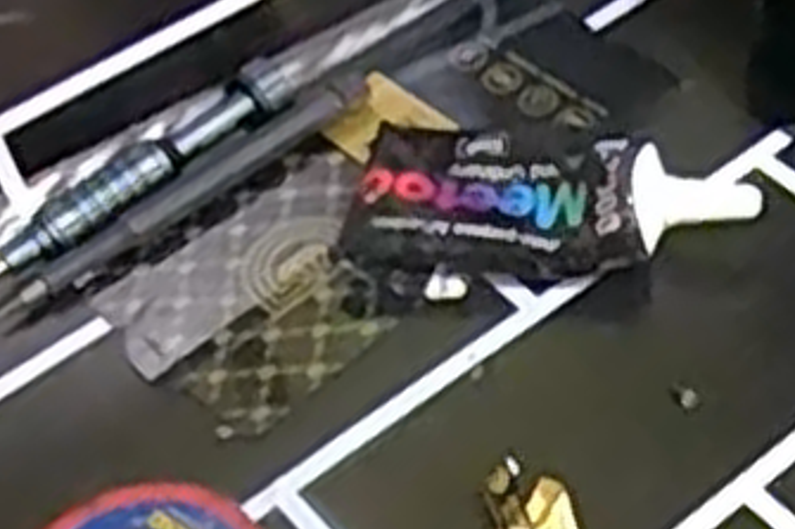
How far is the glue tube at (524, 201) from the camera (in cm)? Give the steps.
Endpoints: (348, 211), (764, 211)
Real size ≈ 10.3 cm
Size in pixels = 764 − 348 = 416 px
Focal length ≈ 1600 px
Depth = focal length × real size / size in pixels = 1600 × 10.3 / 416 = 39.6 cm
